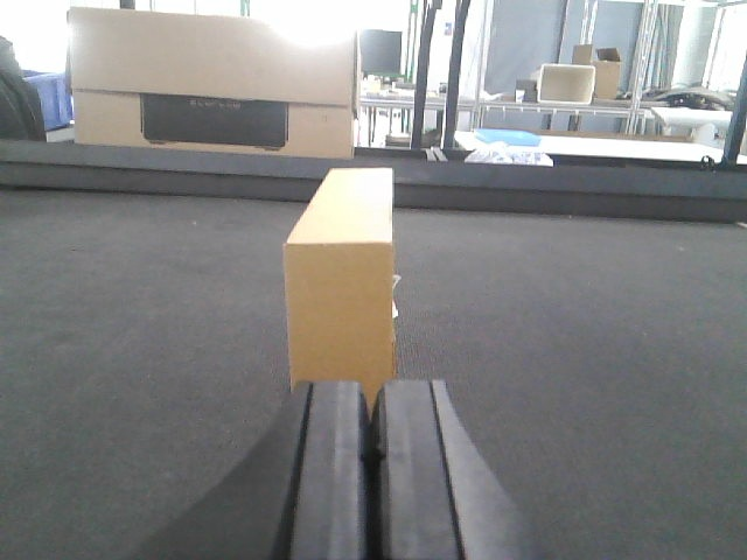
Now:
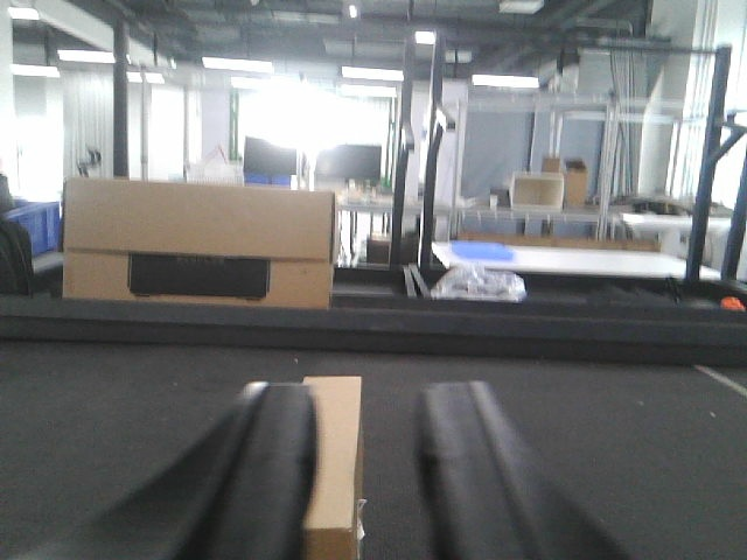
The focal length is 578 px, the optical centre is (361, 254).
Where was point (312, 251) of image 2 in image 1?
[332, 95]
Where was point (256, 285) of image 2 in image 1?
[274, 133]
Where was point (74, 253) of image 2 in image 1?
[83, 94]
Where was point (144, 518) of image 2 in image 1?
on the gripper
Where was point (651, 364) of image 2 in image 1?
[691, 220]
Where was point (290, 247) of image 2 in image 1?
[310, 91]
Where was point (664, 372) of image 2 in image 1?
[705, 226]
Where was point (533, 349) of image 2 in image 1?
[567, 203]
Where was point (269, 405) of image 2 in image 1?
on the gripper
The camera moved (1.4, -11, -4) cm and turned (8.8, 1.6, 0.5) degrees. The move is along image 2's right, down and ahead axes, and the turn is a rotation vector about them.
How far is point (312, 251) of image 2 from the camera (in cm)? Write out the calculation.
In image 1: (332, 95)
Lens distortion: small
Corrected for the turn = (332, 95) rotated by (-8.8, -1.6, -0.5) degrees = (316, 187)
Shift in y = 187 - 251 = -64 px
Pixels from centre = 187 - 254 = -67 px
Depth = (focal length * move down - pixels from centre * move ahead) / shift = (578 * (-11) - (-67) * (-4)) / (-64) = (-6358 - 268) / (-64) = -6626 / (-64) = 103.5 cm
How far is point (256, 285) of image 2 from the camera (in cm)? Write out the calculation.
In image 1: (274, 133)
Lens distortion: small
Corrected for the turn = (274, 133) rotated by (-8.8, -1.6, -0.5) degrees = (259, 224)
Shift in y = 224 - 285 = -61 px
Pixels from centre = 224 - 254 = -30 px
Depth = (focal length * move down - pixels from centre * move ahead) / shift = (578 * (-11) - (-30) * (-4)) / (-61) = (-6358 - 120) / (-61) = -6478 / (-61) = 106.2 cm
